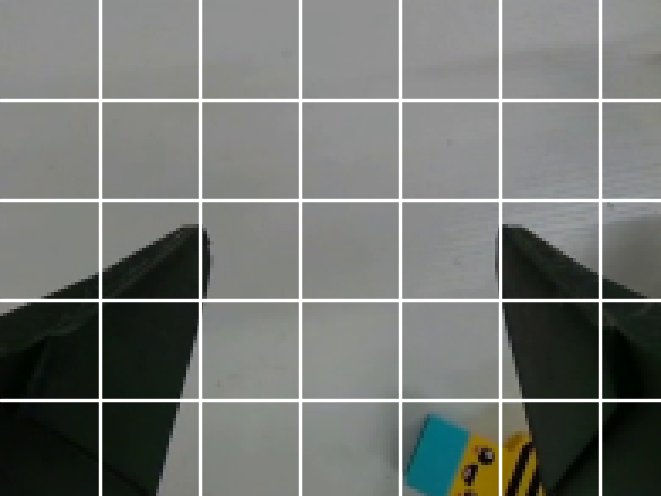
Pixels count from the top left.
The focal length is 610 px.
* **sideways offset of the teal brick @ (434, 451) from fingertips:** 3.3cm to the right.
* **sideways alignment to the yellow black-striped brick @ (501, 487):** 6.1cm to the right.
